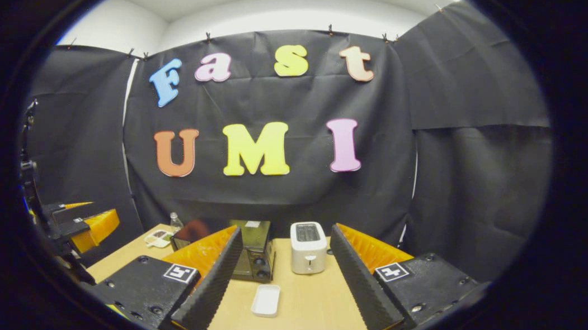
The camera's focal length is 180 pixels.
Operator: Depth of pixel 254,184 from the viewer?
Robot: I'd say 0.919 meters.
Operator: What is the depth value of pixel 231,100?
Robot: I'd estimate 0.857 meters.
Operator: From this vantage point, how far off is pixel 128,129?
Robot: I'd estimate 0.835 meters.
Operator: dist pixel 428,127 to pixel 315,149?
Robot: About 0.639 meters apart.
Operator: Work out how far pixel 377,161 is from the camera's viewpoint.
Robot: Maybe 0.914 meters.
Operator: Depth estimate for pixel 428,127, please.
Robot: Estimated at 0.712 meters.
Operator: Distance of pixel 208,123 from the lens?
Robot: About 0.872 meters.
